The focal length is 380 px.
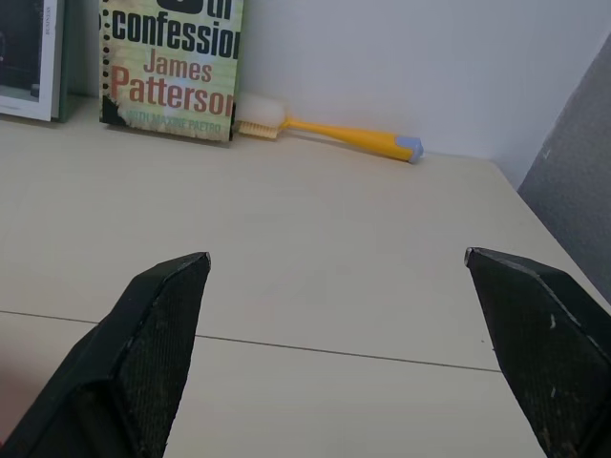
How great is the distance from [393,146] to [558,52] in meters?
0.267

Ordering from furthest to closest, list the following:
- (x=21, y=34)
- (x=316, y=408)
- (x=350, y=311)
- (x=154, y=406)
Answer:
1. (x=21, y=34)
2. (x=350, y=311)
3. (x=316, y=408)
4. (x=154, y=406)

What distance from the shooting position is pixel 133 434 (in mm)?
62

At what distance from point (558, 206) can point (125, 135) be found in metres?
0.638

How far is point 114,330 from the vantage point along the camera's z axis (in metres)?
0.063

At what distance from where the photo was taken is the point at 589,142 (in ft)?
1.746

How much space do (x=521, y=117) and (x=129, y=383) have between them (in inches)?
26.62

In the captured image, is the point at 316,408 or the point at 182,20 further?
the point at 182,20

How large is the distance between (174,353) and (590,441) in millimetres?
76

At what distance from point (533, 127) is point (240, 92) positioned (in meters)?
0.463

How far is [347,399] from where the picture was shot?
238 millimetres

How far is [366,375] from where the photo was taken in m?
0.255

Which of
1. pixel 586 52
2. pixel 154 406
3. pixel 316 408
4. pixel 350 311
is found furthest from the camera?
pixel 586 52

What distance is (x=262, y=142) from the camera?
538mm

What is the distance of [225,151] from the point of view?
50.4 cm

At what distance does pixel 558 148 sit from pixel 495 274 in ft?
2.046

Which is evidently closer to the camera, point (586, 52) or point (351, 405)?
point (351, 405)

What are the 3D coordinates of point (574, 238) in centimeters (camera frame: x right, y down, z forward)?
(39.7, 1.4, 54.0)

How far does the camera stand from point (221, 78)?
19.26 inches

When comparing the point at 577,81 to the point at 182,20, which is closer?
the point at 182,20

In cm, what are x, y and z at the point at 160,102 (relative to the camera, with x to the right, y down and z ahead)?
(-18.5, -16.8, 49.7)

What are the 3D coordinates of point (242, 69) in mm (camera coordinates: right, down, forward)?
(-85, -235, 553)

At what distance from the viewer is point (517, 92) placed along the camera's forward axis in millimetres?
563
